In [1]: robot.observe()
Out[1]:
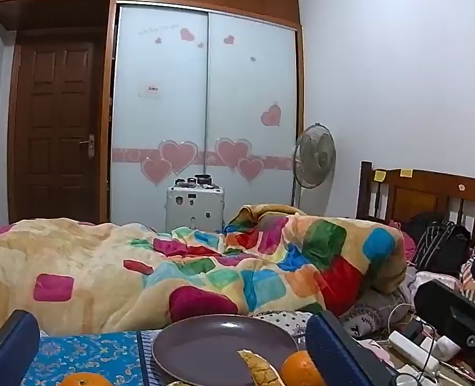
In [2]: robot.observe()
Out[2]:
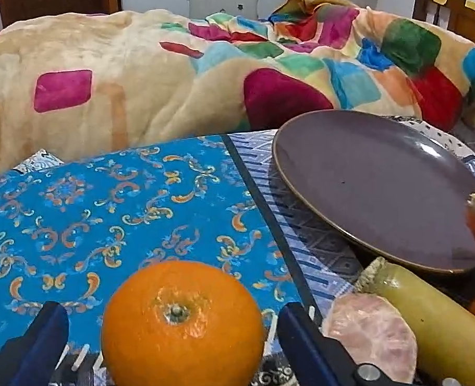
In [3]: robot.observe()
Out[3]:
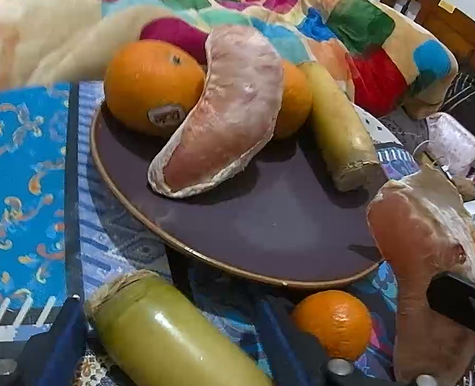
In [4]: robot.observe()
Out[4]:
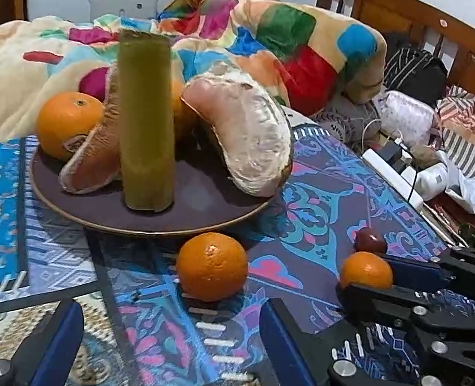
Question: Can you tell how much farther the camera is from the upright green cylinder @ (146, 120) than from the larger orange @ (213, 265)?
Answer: The gap is 0.03 metres.

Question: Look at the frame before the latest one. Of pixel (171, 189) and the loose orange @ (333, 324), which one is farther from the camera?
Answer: Pixel (171, 189), by depth.

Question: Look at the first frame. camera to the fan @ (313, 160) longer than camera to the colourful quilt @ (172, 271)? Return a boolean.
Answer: True

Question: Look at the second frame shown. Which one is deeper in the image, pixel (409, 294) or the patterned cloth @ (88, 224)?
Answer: The patterned cloth @ (88, 224) is more distant.

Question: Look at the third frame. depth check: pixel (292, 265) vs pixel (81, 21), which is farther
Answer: I'd go with pixel (81, 21).

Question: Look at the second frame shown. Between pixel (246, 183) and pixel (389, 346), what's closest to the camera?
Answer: Should be pixel (389, 346).

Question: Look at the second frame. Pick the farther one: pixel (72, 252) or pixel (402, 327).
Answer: Pixel (72, 252), it's more distant.

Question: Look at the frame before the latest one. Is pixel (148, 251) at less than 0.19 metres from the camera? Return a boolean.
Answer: True

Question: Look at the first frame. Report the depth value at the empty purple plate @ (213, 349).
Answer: About 0.41 metres from the camera.

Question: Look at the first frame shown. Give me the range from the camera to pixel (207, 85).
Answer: 2.31 metres or so.

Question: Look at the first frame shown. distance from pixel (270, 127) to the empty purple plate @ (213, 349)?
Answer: roughly 2.25 metres

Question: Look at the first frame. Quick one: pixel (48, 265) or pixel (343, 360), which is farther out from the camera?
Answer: Pixel (48, 265) lies farther out.

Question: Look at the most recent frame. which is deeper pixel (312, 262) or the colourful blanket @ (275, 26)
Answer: That would be the colourful blanket @ (275, 26).

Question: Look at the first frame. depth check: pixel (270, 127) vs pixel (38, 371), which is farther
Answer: Pixel (270, 127) sits farther back.

